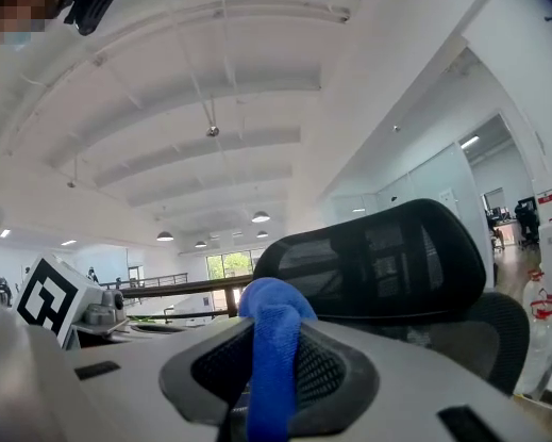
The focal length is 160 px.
please estimate depth for the spot at pixel (306, 344)

7.2 cm

How far into the scene is the spot at pixel (290, 125), counting from the camera?

323.5 cm

Can you tell me which is farther away, the spot at pixel (327, 284) or the spot at pixel (355, 212)?

The spot at pixel (355, 212)

Tell me whether the spot at pixel (329, 203) is closer to the camera than the spot at pixel (282, 297). Write 1 for yes and 0 for no.

0

How far away does the spot at pixel (315, 250) sit from the point where this was shot?

29.2 cm

